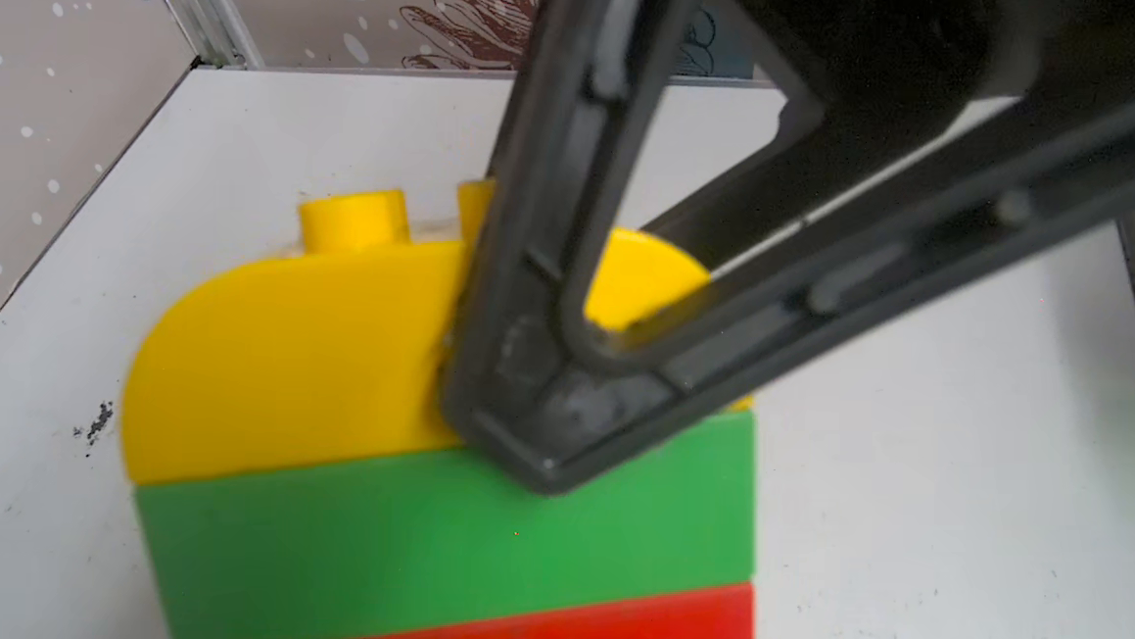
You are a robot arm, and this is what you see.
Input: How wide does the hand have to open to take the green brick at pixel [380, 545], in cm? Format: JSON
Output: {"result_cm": 1.8}
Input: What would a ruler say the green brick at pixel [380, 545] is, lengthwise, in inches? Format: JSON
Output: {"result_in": 2.4}
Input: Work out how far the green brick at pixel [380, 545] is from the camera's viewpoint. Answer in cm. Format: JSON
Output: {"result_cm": 6.6}
